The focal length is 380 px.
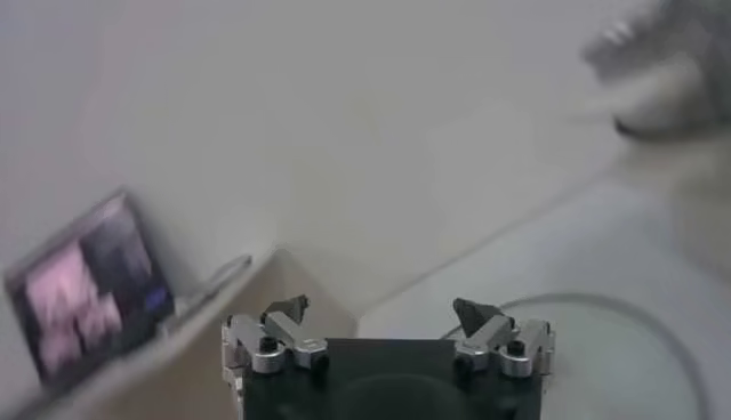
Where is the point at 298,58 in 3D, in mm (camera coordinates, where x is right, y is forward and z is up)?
(-118, 645, 263)

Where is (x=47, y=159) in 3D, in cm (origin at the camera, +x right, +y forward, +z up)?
(-64.7, 75.1, 10.6)

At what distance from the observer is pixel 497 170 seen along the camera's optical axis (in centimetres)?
63.5

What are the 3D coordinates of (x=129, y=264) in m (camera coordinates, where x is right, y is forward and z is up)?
(-0.459, 0.720, -0.102)

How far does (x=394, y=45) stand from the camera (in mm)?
620

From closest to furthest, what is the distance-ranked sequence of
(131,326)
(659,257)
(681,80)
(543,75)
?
(681,80), (659,257), (131,326), (543,75)

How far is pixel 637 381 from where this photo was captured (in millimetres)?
286

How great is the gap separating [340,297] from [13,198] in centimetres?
72.1

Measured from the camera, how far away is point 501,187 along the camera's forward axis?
639 millimetres

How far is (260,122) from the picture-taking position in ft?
2.216

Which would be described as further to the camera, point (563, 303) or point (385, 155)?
point (385, 155)

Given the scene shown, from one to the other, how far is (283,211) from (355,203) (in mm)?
138

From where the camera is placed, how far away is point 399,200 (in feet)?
2.192

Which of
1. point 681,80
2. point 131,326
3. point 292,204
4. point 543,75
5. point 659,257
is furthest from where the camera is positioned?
point 292,204

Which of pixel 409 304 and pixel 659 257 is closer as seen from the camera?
pixel 659 257

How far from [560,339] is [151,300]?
0.687 m

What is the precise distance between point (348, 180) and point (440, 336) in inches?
12.24

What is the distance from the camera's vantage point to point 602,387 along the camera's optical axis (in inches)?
11.86

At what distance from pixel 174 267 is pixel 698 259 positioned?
32.00 inches

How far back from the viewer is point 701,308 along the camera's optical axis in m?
0.305

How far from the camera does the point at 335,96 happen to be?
2.128ft

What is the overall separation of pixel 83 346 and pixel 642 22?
101.0 centimetres

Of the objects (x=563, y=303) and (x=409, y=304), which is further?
(x=409, y=304)
